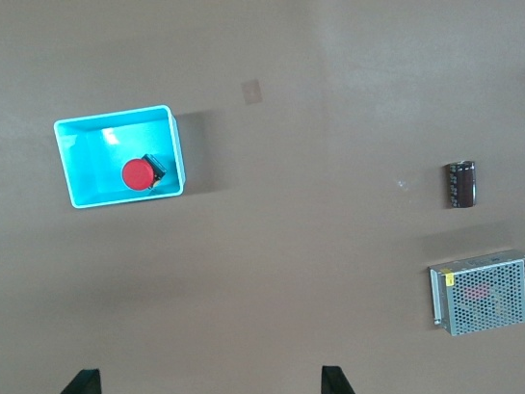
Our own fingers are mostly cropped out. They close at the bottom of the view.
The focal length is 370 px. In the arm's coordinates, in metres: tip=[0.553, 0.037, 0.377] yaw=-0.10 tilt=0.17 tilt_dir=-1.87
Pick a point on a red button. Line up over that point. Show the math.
Red button: at (139, 173)
Going straight down, the gripper lands at: (238, 212)
Gap right in the image ≈ -0.117 m
Gap up in the image ≈ 0.064 m
Image right, in the arm's axes = (cos(yaw), sin(yaw)) = (cos(-0.10), sin(-0.10)) = (0.995, -0.100)
Image up, in the arm's axes = (-sin(yaw), cos(yaw)) = (0.100, 0.995)
Move = gap right × image right + gap up × image up = -0.117 × (0.995, -0.100) + 0.064 × (0.100, 0.995) = (-0.110, 0.075) m
Goal = tip + move = (0.553, 0.037) + (-0.110, 0.075) = (0.443, 0.112) m
Distance to move = √((-0.110)² + 0.075²) = 0.133 m
Lined up to begin with (within 0.02 m)? 0.133 ≥ 0.02, so no
